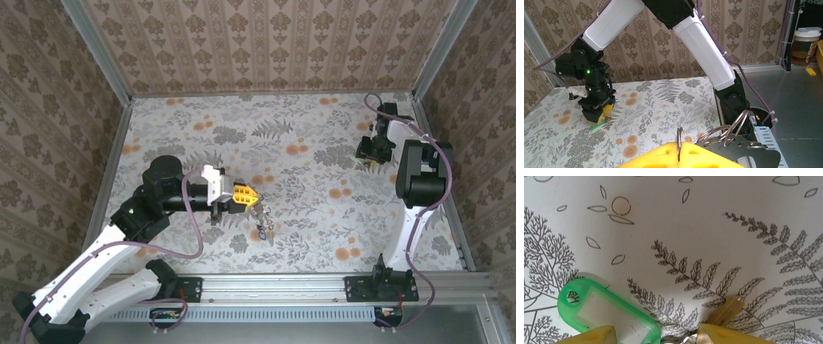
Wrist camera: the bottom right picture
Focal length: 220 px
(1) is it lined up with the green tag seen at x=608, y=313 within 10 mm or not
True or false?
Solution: false
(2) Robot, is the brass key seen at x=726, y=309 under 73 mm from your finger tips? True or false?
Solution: true
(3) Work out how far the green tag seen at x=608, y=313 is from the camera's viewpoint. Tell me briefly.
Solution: The distance from the camera to the green tag seen at x=608, y=313 is 98 mm.
